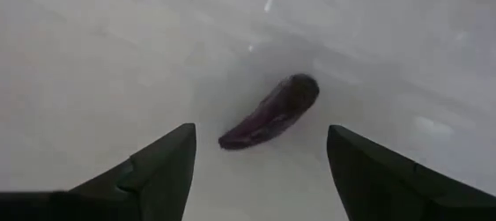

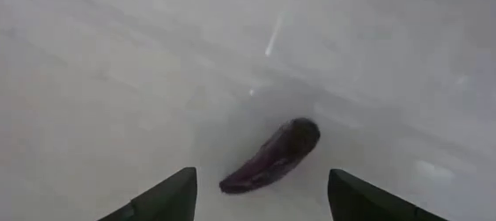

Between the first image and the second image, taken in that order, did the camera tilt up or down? Up.
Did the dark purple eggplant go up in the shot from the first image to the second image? No.
